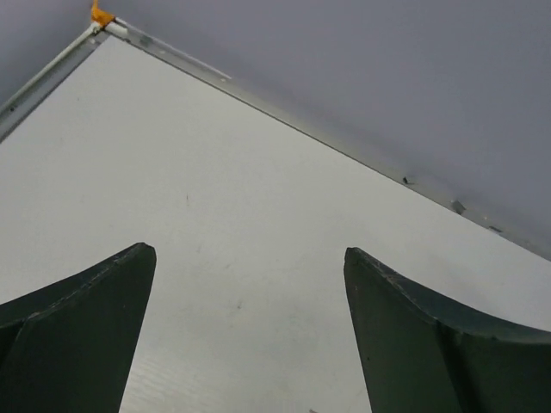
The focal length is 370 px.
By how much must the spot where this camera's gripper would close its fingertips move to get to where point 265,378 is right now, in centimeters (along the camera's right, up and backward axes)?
(0.2, -14.6, -20.5)

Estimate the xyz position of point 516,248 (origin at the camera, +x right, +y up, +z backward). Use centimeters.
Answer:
(39.5, -6.9, -62.4)

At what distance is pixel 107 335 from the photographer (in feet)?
0.343

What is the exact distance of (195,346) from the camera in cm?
34.3

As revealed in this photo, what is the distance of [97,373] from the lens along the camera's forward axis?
0.323 ft

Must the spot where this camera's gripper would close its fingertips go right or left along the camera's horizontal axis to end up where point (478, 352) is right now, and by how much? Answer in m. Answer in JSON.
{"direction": "right", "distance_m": 0.043}

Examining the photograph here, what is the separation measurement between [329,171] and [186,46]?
28.0 centimetres

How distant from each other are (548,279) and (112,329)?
71.3 cm

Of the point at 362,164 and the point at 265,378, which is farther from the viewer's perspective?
the point at 362,164

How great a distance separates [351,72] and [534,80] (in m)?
0.219

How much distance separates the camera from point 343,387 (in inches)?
15.02

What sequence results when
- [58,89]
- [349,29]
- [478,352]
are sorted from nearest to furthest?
[478,352], [58,89], [349,29]

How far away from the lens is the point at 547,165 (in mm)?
551

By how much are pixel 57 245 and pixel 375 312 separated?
32.7 cm

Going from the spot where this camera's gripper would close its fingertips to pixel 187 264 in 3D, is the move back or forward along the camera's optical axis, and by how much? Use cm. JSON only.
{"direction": "forward", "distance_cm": 23.1}

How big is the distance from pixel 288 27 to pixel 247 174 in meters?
0.200

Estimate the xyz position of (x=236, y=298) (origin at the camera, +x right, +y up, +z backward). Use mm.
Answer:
(-41, -96, -382)

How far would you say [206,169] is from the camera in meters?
0.450

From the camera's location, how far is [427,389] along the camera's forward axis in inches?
2.91

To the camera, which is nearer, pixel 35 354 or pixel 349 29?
pixel 35 354

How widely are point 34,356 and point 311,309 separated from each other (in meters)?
0.362

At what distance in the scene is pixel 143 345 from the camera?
325 millimetres

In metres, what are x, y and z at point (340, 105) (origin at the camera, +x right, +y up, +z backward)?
(0.097, 0.151, -0.563)

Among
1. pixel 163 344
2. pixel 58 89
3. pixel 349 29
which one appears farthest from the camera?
pixel 349 29

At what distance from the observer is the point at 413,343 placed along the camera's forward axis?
8.0 centimetres

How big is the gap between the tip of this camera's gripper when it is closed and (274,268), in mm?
276

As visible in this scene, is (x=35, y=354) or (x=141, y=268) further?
(x=141, y=268)
